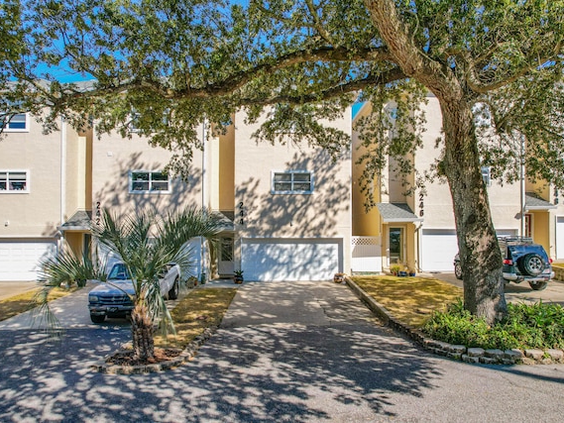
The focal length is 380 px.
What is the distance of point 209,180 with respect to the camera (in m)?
17.2

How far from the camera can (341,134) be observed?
12179 mm

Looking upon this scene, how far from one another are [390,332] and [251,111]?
23.4 feet

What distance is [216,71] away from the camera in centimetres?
854

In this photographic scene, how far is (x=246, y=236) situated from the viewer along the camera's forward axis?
16608mm

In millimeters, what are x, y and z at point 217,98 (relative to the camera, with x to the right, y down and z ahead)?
(-1745, -3066, 10274)

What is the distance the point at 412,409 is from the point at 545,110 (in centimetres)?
822

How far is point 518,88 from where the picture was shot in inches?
348

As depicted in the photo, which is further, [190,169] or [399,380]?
[190,169]

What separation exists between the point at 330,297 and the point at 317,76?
23.9 ft

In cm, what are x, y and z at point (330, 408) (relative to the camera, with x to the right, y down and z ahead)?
(63, 254, 484)

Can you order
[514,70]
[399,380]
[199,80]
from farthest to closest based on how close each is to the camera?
[199,80] → [514,70] → [399,380]

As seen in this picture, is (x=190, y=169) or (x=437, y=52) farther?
(x=190, y=169)

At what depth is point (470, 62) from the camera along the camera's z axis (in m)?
7.49

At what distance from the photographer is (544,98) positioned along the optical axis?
861cm

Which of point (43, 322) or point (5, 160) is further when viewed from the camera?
point (5, 160)

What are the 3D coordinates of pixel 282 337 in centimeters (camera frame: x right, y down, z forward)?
(2, 278, 832)

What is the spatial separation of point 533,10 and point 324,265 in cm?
1243

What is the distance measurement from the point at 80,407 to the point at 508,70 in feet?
31.2

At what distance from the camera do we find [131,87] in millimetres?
8655

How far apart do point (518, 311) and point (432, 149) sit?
11.3 meters

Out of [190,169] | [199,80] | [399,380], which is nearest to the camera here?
[399,380]

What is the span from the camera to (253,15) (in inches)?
321
